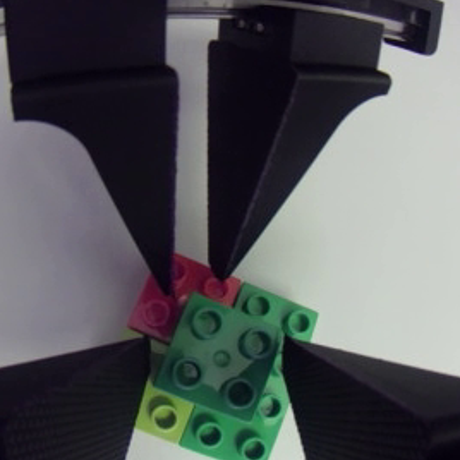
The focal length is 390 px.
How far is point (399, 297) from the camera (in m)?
0.172
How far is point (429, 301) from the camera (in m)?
0.175
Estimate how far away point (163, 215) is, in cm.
9.5
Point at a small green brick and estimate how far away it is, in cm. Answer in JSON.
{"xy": [215, 368], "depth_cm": 13.8}
